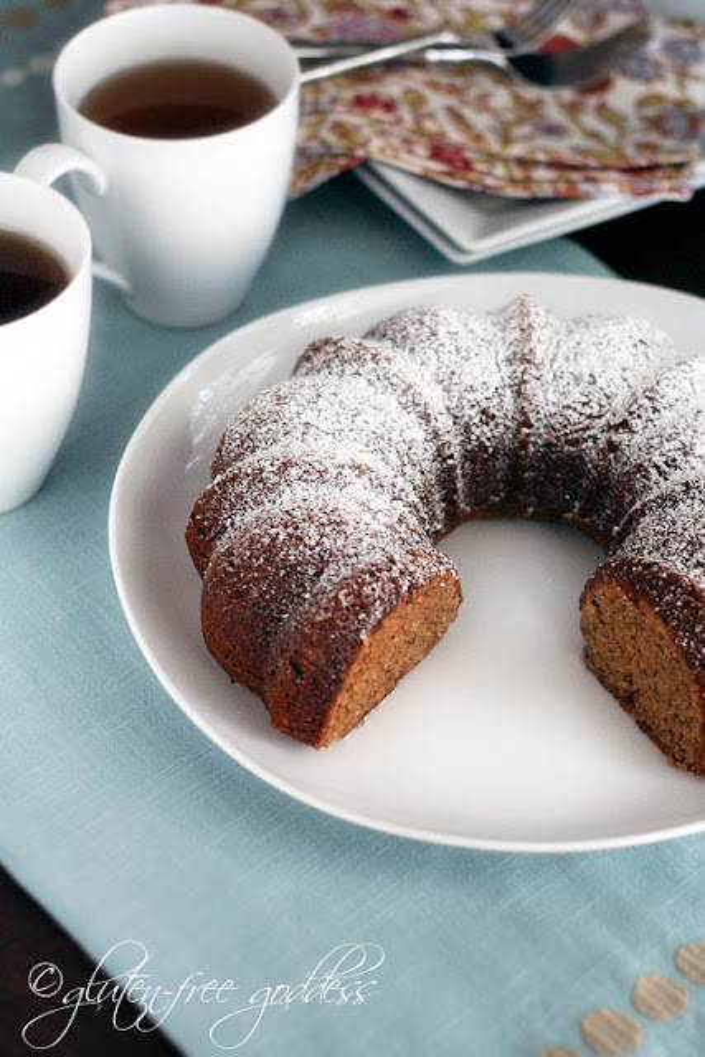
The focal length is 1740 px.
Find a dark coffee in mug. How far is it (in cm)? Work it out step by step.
Pixel: (177, 99)
Edge pixels: (80, 104), (273, 96)
Apparent size = √((273 − 80)² + (104 − 96)²) = 193 px
Actual size ≈ 7.3 cm
Depth = focal length × actual size ÷ apparent size = 1740 × 7.3 ÷ 193 = 65.8 cm
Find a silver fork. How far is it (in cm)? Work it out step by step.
Pixel: (509, 65)
Edge pixels: (301, 75), (651, 38)
Apparent size = √((651 − 301)² + (75 − 38)²) = 352 px
Actual size ≈ 15.1 cm
Depth = focal length × actual size ÷ apparent size = 1740 × 15.1 ÷ 352 = 74.6 cm
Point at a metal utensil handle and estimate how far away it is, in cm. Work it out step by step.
Pixel: (383, 55)
Edge pixels: (301, 75), (489, 52)
Apparent size = √((489 − 301)² + (75 − 52)²) = 189 px
Actual size ≈ 7.9 cm
Depth = focal length × actual size ÷ apparent size = 1740 × 7.9 ÷ 189 = 72.7 cm
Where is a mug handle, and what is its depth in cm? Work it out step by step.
Pixel: (55, 169)
Edge pixels: (43, 144), (129, 289)
Apparent size = √((129 − 43)² + (289 − 144)²) = 169 px
Actual size ≈ 5.9 cm
Depth = focal length × actual size ÷ apparent size = 1740 × 5.9 ÷ 169 = 60.7 cm
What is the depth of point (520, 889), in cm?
52.2
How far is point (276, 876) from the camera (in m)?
0.522
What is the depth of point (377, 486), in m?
0.567
